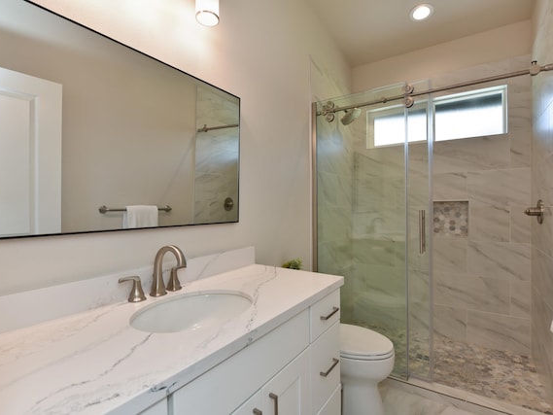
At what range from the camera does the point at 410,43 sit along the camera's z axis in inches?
100

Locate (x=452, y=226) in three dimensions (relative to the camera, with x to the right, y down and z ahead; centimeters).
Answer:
(161, 18, 254)

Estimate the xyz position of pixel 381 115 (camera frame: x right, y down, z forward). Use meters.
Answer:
(0.81, -0.71, 2.14)

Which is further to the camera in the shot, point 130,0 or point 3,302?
point 130,0

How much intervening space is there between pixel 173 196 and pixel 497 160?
2604 millimetres

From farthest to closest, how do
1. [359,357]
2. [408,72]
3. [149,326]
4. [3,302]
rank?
[408,72] > [359,357] > [149,326] > [3,302]

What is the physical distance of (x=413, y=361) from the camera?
76.6 inches

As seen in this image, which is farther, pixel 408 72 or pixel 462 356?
pixel 408 72

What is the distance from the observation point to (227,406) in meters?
0.66

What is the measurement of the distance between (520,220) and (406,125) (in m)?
1.28

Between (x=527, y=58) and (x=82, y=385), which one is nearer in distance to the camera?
(x=82, y=385)

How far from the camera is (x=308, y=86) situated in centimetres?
221

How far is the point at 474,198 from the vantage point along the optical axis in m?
2.44

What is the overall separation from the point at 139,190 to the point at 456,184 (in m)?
2.58

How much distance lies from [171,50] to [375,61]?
94.3 inches

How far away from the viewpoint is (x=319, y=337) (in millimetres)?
1069

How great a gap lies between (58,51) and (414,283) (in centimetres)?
226

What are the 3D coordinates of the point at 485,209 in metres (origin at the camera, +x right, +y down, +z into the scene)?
(1.81, 0.02, 2.40)

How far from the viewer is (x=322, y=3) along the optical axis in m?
2.14

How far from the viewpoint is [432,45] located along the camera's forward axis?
8.43 ft

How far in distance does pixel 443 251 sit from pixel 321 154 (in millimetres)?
1478

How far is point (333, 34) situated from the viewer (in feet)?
8.19

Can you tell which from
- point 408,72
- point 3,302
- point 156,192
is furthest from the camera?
point 408,72
